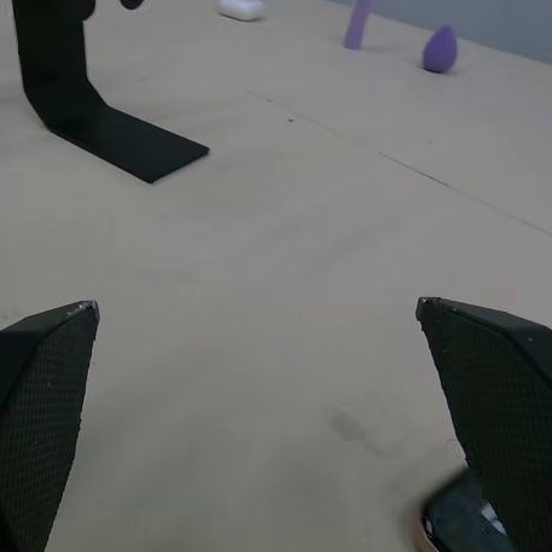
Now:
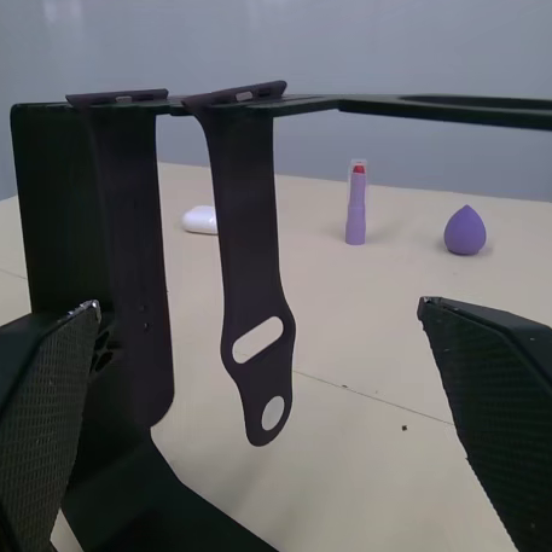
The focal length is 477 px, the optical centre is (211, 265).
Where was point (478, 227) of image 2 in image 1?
[452, 48]
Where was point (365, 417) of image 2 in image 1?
[271, 111]
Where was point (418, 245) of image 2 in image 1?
[402, 60]
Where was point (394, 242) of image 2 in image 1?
[384, 55]
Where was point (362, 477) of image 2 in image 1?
[246, 126]
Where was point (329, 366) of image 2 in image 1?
[268, 90]
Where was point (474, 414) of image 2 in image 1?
on the gripper
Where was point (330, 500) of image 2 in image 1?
[218, 128]
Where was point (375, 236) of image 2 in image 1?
[369, 47]
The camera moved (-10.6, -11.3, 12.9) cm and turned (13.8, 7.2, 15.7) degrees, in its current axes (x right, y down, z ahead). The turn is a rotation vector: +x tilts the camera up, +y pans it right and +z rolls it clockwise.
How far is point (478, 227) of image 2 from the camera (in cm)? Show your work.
Same point in image 1: (452, 48)
Lens distortion: small
With the camera's turn undone = (452, 48) rotated by (-13.8, -7.2, -15.7) degrees = (321, 139)
Parallax in x = 321 - 478 = -157 px
Pixels from centre = 321 - 211 = 110 px
Depth = (focal length * move right - pixels from centre * move ahead) / parallax = (477 * (-10.6) - 110 * 12.9) / (-157) = (-5056.2 - 1419) / (-157) = -6475.2 / (-157) = 41.2 cm
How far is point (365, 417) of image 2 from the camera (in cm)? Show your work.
Same point in image 1: (271, 111)
Lens distortion: small
With the camera's turn undone = (271, 111) rotated by (-13.8, -7.2, -15.7) degrees = (183, 228)
Parallax in y = 228 - 417 = -189 px
Pixels from centre = 228 - 265 = -37 px
Depth = (focal length * move down - pixels from centre * move ahead) / parallax = (477 * (-11.3) - (-37) * 12.9) / (-189) = (-5390.1 - (-477.3)) / (-189) = -4912.8 / (-189) = 26.0 cm
